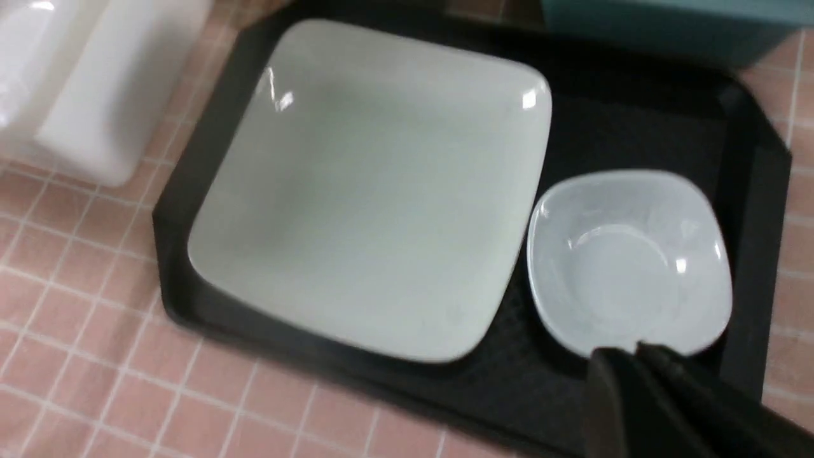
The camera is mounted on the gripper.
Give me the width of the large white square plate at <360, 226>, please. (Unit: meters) I'd estimate 0.25 meters.
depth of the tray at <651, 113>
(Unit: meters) Estimated at 0.46 meters.
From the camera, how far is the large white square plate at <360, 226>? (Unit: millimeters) Around 449 millimeters.
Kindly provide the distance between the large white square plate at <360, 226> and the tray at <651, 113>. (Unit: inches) About 10 inches, straight-line.
